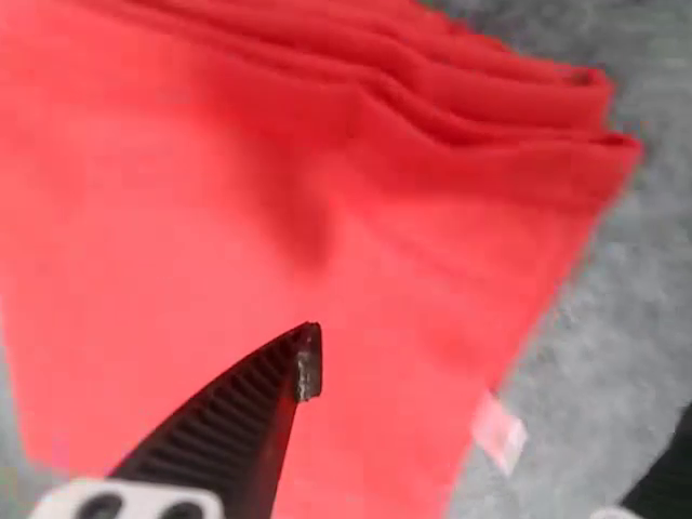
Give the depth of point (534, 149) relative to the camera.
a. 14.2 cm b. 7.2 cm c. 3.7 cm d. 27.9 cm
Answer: a
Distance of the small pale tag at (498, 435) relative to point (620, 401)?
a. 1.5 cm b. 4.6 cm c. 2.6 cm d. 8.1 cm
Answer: b
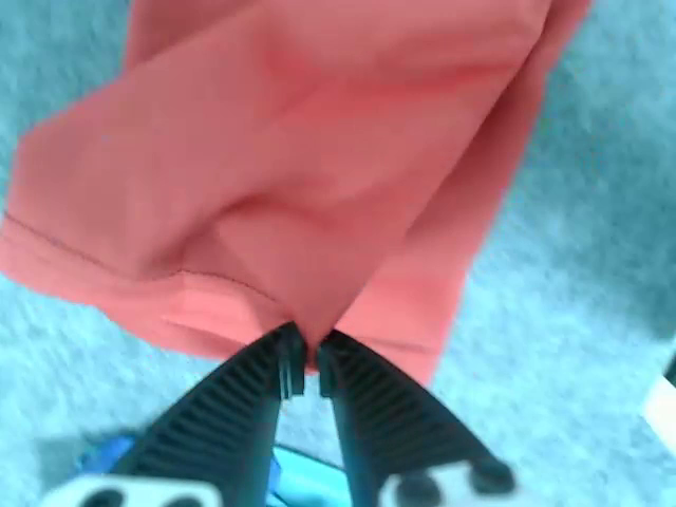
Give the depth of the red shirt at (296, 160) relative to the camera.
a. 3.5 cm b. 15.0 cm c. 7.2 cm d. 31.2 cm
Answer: b
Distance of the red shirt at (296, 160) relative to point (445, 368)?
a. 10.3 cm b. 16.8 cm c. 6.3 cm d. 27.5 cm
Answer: a
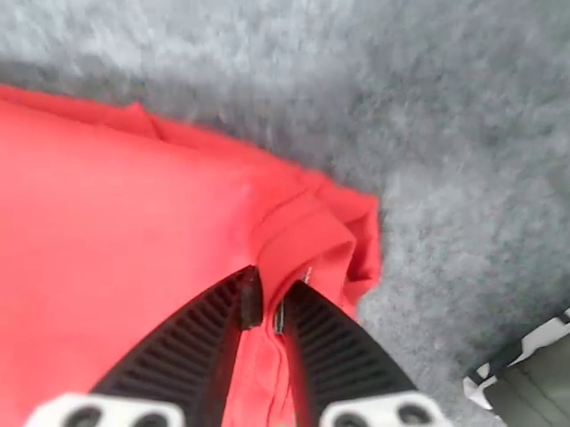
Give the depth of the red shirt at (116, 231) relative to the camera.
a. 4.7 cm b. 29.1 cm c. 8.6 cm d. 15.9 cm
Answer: d
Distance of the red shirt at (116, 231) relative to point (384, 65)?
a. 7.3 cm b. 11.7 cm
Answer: b
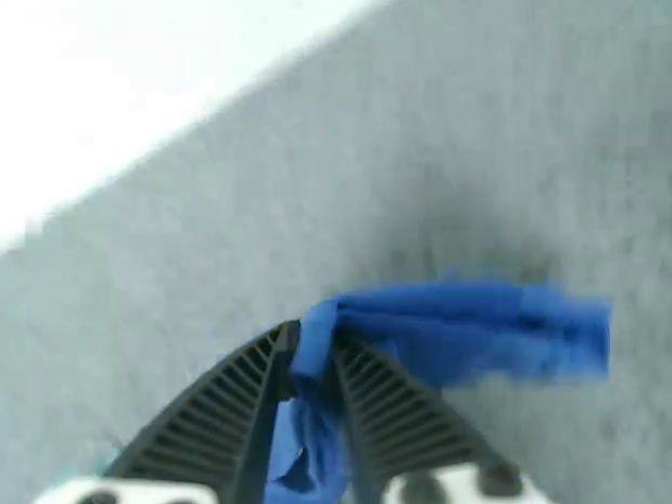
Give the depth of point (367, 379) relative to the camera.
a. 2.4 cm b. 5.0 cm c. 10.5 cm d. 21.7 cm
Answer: c
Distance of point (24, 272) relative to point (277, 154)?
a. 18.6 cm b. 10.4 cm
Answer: a
